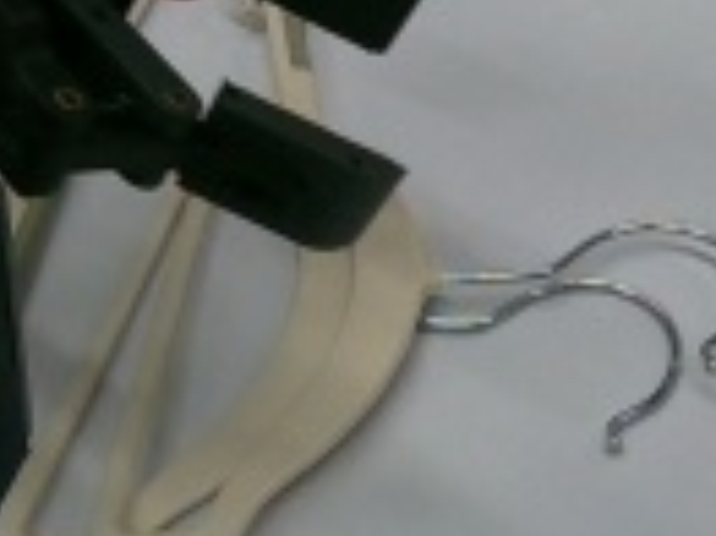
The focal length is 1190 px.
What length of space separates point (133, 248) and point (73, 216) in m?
0.028

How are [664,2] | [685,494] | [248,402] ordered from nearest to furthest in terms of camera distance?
1. [685,494]
2. [248,402]
3. [664,2]

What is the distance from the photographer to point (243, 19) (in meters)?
0.428

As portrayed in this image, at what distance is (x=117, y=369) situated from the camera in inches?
12.52

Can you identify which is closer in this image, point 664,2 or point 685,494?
point 685,494

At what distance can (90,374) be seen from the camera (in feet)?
1.033

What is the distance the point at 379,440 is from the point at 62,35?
11.8 cm

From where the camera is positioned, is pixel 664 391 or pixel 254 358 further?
pixel 254 358

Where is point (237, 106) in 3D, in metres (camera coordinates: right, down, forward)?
(-0.025, -0.034, 0.245)

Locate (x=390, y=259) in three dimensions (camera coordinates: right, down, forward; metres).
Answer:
(0.009, -0.003, 0.324)

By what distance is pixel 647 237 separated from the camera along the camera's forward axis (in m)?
0.313

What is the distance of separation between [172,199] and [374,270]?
74 mm

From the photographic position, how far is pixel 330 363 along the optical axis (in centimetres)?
30.2

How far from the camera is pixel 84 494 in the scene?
29.0 cm

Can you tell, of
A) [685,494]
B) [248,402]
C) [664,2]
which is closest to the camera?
[685,494]

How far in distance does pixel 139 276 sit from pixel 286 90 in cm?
8.8

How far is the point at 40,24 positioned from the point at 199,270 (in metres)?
0.117

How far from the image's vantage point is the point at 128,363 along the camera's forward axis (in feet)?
1.045

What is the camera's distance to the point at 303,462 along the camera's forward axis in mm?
281

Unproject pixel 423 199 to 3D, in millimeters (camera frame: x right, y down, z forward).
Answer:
(19, -20, 342)

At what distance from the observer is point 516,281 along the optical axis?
1.023 feet

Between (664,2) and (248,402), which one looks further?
(664,2)

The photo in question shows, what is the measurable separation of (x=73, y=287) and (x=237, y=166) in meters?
0.114
